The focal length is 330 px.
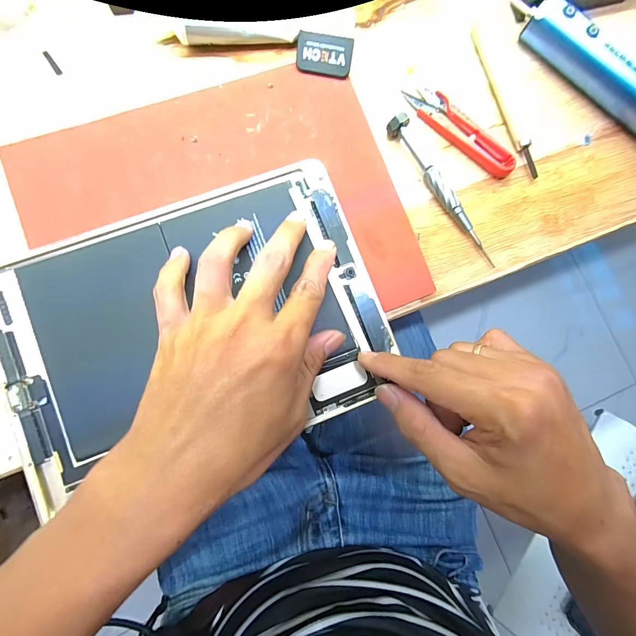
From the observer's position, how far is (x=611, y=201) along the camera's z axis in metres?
0.255

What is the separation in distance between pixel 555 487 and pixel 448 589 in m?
0.254

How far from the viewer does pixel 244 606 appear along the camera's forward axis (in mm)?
288

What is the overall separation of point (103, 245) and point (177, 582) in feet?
1.191

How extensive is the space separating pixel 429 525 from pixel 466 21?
47.6 cm

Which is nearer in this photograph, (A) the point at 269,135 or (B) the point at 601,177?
(A) the point at 269,135

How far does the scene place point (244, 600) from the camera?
0.293 metres

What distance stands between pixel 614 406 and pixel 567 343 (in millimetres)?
216

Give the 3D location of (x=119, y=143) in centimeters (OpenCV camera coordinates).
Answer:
(-13.5, -11.9, 22.2)

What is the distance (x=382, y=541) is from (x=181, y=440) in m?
0.287

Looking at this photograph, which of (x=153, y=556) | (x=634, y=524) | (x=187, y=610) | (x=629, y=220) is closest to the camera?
(x=153, y=556)

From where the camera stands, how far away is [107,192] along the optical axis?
21.5 cm

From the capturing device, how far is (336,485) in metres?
0.352

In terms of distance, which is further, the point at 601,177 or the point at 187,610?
the point at 187,610

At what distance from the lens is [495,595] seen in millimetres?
525

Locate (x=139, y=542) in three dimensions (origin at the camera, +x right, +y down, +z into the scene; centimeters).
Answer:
(-7.4, 9.3, 13.6)

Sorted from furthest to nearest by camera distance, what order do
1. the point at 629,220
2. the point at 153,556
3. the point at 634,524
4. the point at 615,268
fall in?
the point at 615,268, the point at 629,220, the point at 634,524, the point at 153,556

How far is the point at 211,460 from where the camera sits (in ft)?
0.474

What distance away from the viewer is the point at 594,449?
0.172 meters

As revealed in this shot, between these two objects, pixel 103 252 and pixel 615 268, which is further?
pixel 615 268

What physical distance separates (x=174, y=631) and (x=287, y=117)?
454 millimetres

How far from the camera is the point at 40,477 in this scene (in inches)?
7.71

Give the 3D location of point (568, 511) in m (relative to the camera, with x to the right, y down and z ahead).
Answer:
(0.121, 0.094, 0.158)
